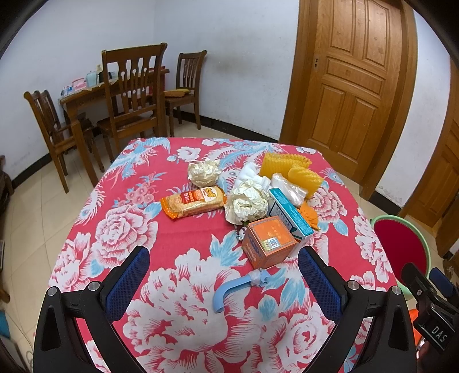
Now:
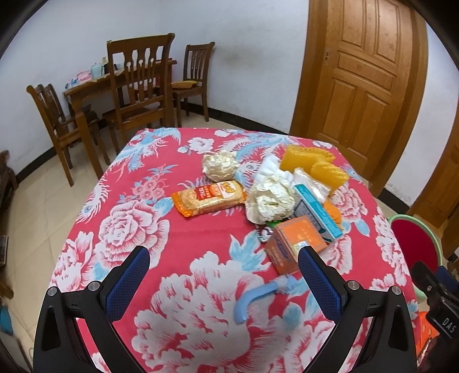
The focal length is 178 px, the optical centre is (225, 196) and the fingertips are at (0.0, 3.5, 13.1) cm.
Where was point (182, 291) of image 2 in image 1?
[167, 283]
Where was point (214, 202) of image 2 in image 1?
[197, 206]
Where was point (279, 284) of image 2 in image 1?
[252, 277]
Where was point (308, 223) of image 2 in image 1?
[279, 222]
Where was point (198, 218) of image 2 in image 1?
[184, 220]
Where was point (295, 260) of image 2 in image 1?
[265, 255]
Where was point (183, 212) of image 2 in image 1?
[170, 215]
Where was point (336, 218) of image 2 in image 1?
[312, 219]
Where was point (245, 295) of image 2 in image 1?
[222, 287]
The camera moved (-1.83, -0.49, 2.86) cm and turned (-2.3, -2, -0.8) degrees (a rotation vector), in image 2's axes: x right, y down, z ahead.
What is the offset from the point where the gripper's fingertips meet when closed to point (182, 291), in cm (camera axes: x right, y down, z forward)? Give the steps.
Match in image 1: (167, 283)
Lens distortion: noticeable, but triangulation still works here
Corrected for the turn = (167, 283) rotated by (2.3, 2, 0.8) degrees = (174, 273)
Disparity in y = 273 − 291 = -18 px
Pixels from centre = 273 − 196 = 77 px
Depth = (focal length × move down − pixels from centre × move ahead) / disparity = (178 × (-0.49) − 77 × 2.86) / (-18) = (-87.22 − 220.22) / (-18) = -307.44 / (-18) = 17.1 cm
Right of the camera ≈ -4.8 cm
Down from the camera ≈ 10.4 cm
Offset = (right, down, depth) − fingertips = (-4.8, 10.4, 17.1) − (0.0, 3.5, 13.1) = (-4.8, 6.9, 4.0) cm
Between the fingers? no
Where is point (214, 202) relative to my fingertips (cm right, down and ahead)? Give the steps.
Match in image 1: (197, 206)
Lens distortion: small
Corrected for the turn = (197, 206) rotated by (2.3, 2, 0.8) degrees = (203, 198)
Disparity in x = 203 − 214 = -11 px
Pixels from centre = 203 − 225 = -22 px
Depth = (focal length × move right − pixels from centre × move ahead) / disparity = (178 × (-1.83) − (-22) × 2.86) / (-11) = (-325.74 − (-62.92)) / (-11) = -262.82 / (-11) = 23.9 cm
Right of the camera = (x − centre x) × depth / focal length = (214 − 225) × 23.9 / 178 = -1.5 cm
Down from the camera = (y − centre y) × depth / focal length = (202 − 196) × 23.9 / 178 = 0.8 cm
Offset = (right, down, depth) − fingertips = (-1.5, 0.8, 23.9) − (0.0, 3.5, 13.1) = (-1.5, -2.7, 10.8) cm
Between the fingers? no
